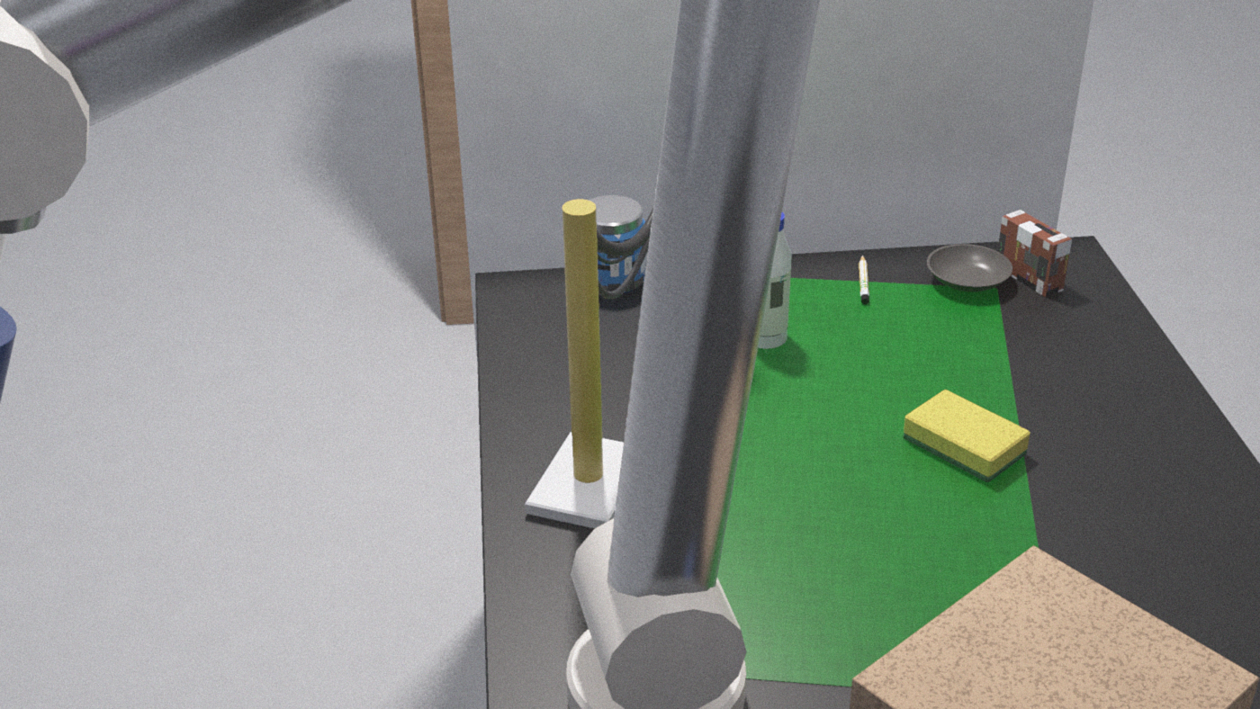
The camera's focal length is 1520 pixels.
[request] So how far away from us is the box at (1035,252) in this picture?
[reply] Roughly 1.71 meters.
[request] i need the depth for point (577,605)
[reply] Roughly 1.31 meters.
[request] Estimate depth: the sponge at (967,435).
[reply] Roughly 1.46 meters.
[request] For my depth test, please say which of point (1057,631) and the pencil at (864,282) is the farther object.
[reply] The pencil at (864,282).
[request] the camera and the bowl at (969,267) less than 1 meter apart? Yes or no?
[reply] No.
